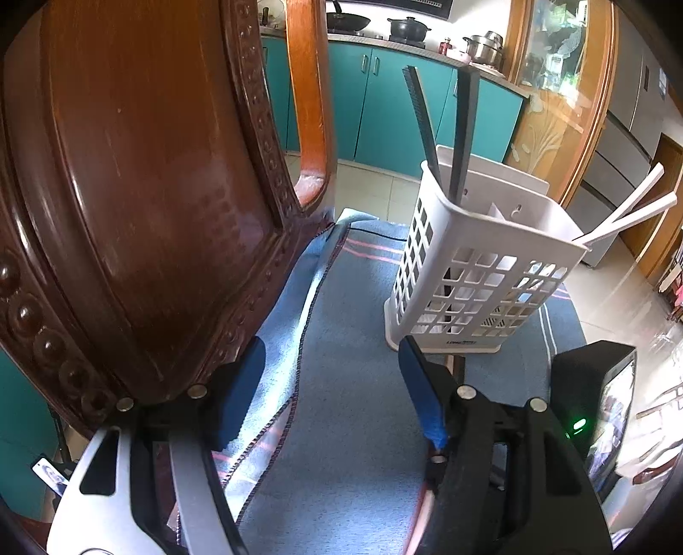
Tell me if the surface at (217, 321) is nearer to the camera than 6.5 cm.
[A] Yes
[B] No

[B] No

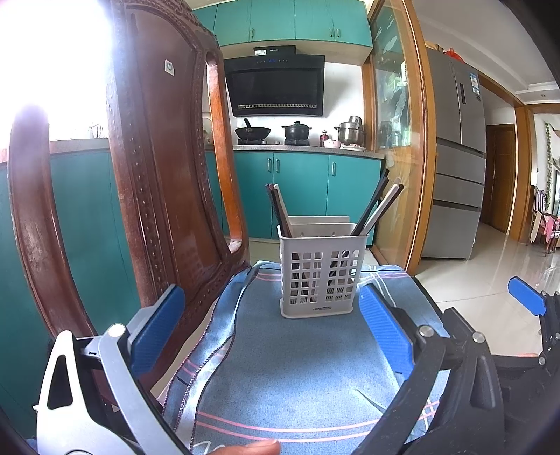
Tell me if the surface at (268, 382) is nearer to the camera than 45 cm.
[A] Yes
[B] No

[A] Yes

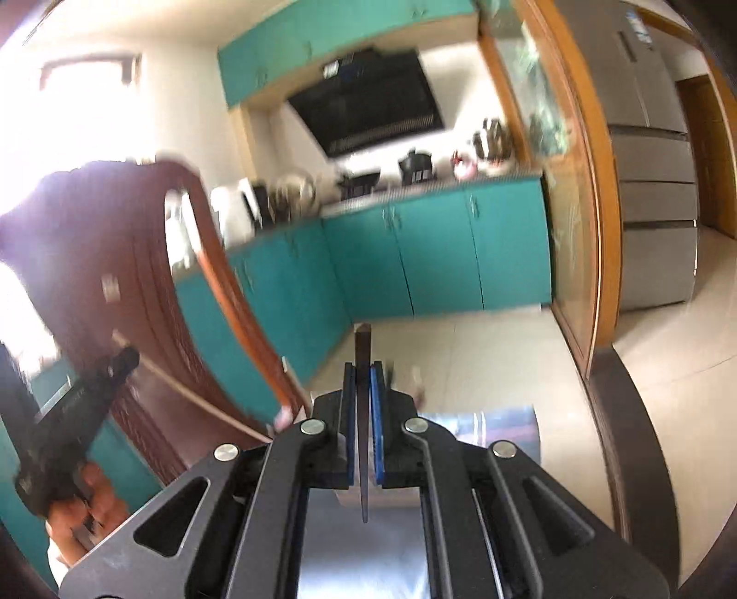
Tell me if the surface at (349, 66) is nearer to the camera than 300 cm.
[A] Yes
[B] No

[A] Yes

